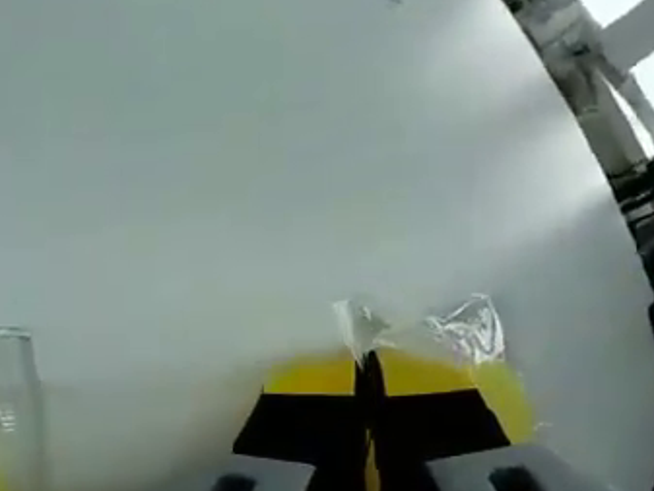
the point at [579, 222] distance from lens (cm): 39.4
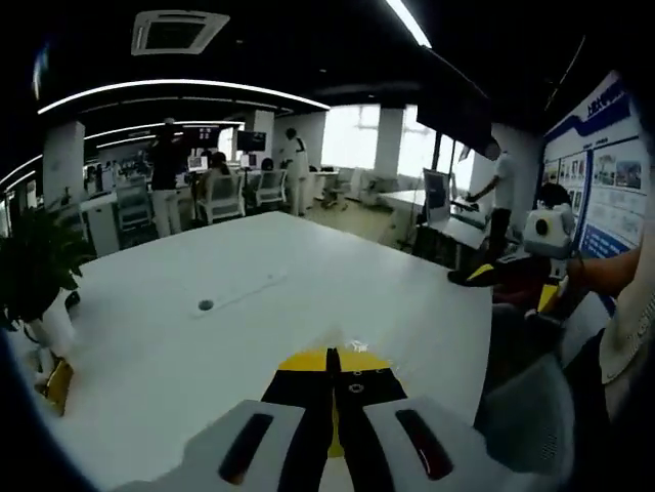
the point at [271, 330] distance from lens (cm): 41.6
